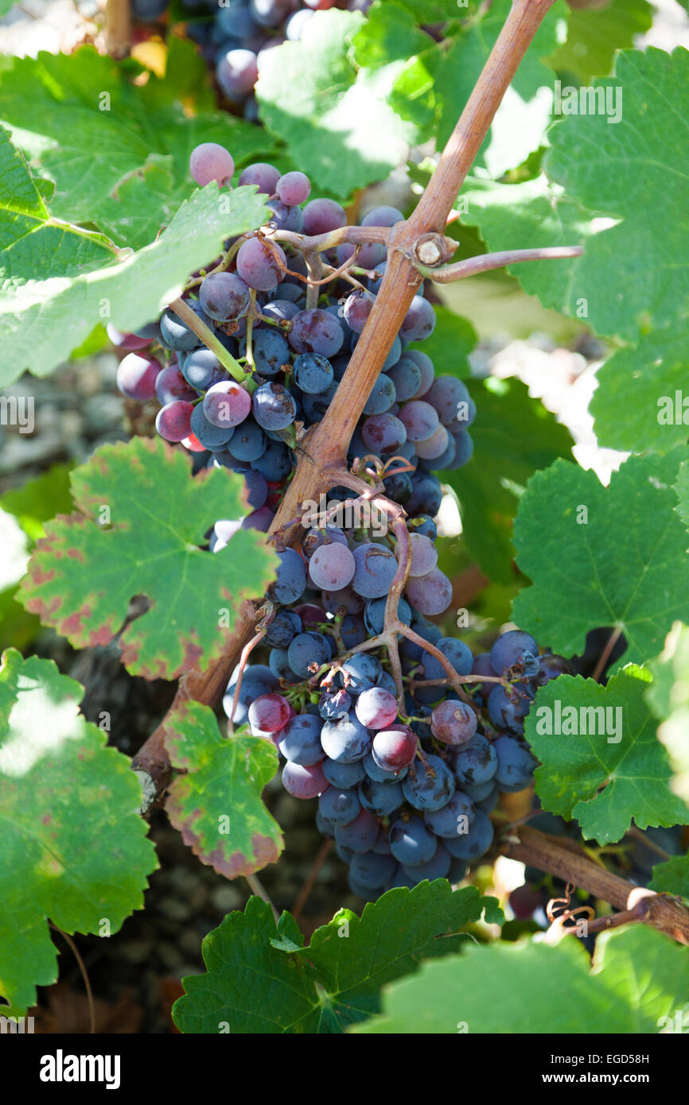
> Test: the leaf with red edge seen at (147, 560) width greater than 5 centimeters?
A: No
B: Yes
B: Yes
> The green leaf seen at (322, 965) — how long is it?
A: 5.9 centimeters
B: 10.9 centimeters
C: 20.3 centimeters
B: 10.9 centimeters
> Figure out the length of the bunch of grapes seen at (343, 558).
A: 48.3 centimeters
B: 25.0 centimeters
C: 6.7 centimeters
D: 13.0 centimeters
B: 25.0 centimeters
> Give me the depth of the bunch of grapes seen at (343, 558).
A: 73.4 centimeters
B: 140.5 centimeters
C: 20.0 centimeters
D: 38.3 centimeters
D: 38.3 centimeters
